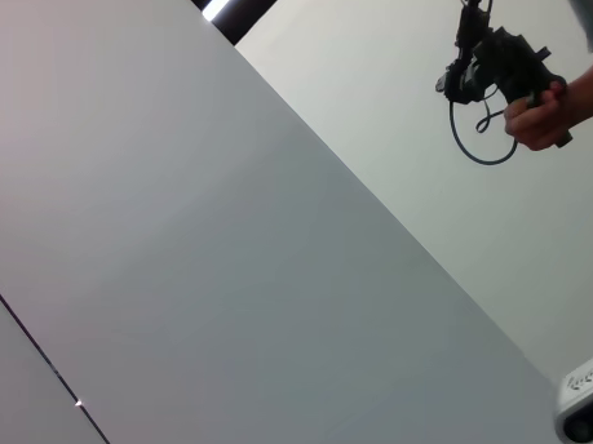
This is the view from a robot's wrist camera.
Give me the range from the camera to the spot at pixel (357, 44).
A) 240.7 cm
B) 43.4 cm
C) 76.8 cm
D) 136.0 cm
A
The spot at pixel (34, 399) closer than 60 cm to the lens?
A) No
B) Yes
A
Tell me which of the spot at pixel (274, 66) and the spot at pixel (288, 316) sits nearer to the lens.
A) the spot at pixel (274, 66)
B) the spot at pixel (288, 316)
B
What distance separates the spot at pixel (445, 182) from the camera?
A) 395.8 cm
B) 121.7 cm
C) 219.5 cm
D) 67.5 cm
C
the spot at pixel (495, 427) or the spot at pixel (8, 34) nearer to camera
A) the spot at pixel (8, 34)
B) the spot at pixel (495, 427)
B
